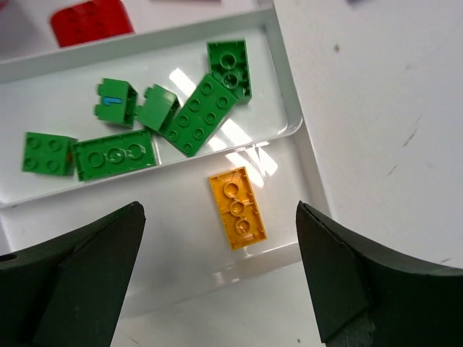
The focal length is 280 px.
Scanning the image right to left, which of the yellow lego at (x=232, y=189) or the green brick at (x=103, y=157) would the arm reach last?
The green brick

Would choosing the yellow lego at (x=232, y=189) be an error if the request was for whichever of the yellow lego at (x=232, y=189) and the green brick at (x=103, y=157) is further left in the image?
Yes

